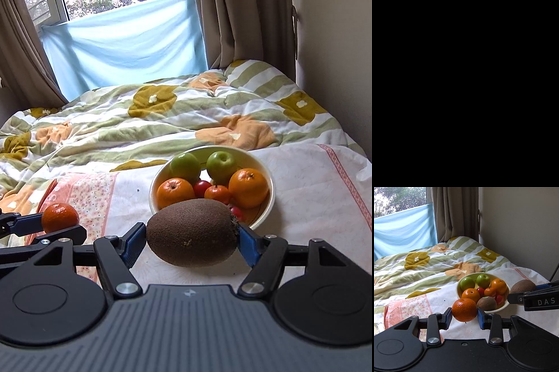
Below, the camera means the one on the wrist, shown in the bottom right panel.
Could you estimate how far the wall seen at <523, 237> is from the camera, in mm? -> around 893 mm
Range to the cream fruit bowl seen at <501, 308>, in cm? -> around 30.0 cm
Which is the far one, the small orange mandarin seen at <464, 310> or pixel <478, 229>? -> pixel <478, 229>
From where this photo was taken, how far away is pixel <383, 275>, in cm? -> around 75.9 cm
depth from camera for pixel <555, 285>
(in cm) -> around 14.8 cm
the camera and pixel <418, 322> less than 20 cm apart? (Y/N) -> Y
